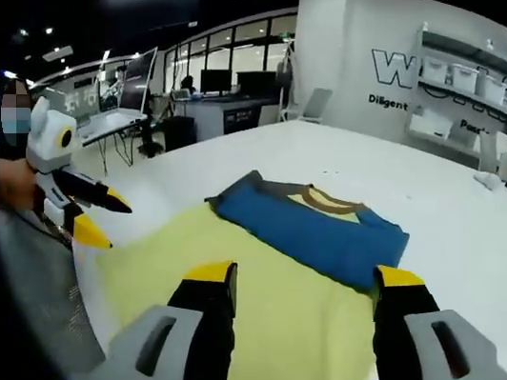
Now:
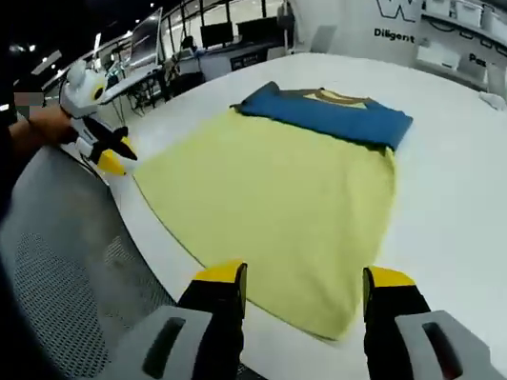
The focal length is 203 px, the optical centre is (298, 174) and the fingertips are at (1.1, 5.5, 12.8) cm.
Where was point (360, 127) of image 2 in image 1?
[348, 258]
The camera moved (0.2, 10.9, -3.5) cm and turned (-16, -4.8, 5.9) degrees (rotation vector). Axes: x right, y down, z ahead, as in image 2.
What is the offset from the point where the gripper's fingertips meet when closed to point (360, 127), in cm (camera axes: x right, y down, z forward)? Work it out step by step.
Same point in image 1: (348, 258)
Lens distortion: too large to triangulate
Depth ≈ 30.9 cm
Right of the camera ≈ 10.0 cm
Down from the camera ≈ -7.7 cm
Offset = (right, down, depth) - fingertips = (10.0, -7.7, 30.9) - (1.1, 5.5, 12.8) = (8.9, -13.2, 18.1) cm
Is that point where the fingertips would close? no
